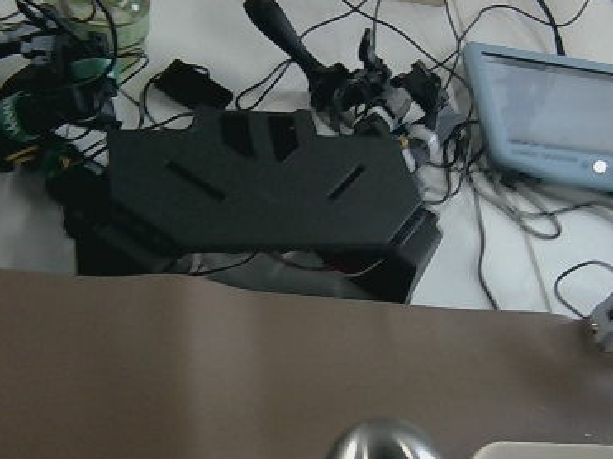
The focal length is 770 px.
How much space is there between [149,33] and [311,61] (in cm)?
19.2

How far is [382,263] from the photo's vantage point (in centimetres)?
59.9

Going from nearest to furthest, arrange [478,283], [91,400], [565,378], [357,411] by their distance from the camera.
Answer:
[91,400]
[357,411]
[565,378]
[478,283]

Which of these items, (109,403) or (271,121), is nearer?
(109,403)

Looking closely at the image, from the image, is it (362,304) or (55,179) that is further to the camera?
(55,179)

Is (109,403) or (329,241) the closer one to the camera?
(109,403)

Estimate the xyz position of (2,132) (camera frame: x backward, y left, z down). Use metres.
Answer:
(-0.643, 0.250, -0.079)

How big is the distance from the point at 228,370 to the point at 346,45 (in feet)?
1.80

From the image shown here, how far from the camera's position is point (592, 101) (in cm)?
92.3

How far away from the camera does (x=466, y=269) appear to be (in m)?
0.75

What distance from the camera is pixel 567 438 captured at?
1.733 ft

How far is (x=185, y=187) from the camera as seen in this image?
0.57 meters

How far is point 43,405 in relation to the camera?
1.525 ft

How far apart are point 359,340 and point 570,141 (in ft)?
1.49

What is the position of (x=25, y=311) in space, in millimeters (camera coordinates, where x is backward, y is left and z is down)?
(-501, 180, 53)

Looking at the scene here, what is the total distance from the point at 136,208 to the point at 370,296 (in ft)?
0.68

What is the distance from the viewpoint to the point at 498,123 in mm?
858

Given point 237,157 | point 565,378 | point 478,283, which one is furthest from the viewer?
point 478,283

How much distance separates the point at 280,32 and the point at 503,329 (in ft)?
1.32

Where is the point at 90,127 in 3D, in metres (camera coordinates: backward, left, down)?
(-0.670, 0.186, -0.087)

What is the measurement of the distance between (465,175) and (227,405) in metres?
0.44

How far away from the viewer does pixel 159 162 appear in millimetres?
582

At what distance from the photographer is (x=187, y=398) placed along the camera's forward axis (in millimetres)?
486
